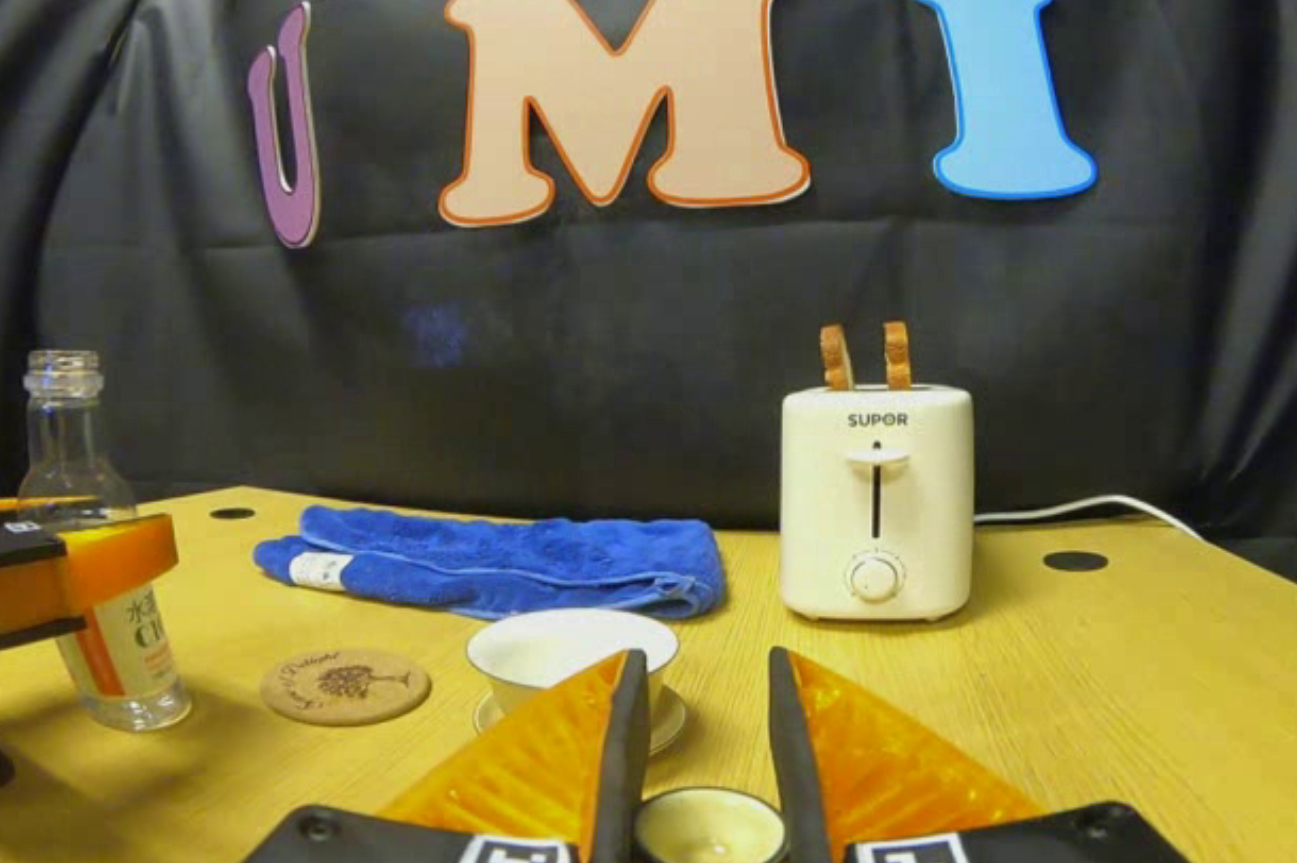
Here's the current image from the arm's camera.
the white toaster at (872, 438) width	12.4 cm
